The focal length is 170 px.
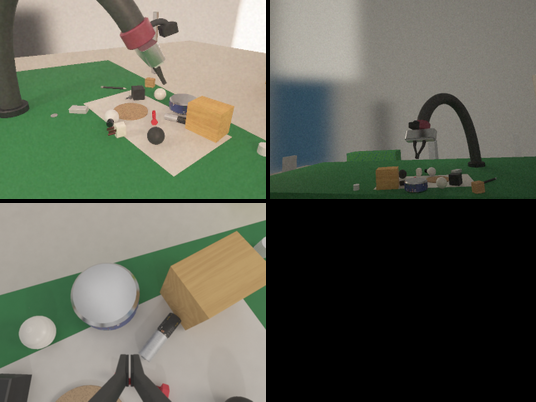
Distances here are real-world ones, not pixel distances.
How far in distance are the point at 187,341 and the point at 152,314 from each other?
0.186ft

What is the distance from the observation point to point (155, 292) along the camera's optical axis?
237mm

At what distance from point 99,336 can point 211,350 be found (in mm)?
143

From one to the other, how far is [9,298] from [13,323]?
0.04 m

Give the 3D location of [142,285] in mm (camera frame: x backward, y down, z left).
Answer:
(-240, -25, -13)

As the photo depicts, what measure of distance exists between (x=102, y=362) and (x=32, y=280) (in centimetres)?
91.6

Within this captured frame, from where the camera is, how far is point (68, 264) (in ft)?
3.14

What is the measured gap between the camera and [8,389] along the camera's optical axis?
16.4cm

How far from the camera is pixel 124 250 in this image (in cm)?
98.5

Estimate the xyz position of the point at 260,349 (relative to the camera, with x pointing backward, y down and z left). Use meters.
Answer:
(-0.213, 0.059, -0.159)

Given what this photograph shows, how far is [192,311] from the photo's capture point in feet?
0.57

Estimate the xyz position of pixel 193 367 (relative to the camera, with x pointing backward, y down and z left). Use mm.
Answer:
(-206, 80, -74)

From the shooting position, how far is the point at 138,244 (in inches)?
39.30

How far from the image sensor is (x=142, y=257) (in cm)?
25.4

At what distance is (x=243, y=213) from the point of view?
106.4 cm

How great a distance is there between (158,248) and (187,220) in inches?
11.07

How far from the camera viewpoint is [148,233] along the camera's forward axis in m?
1.02
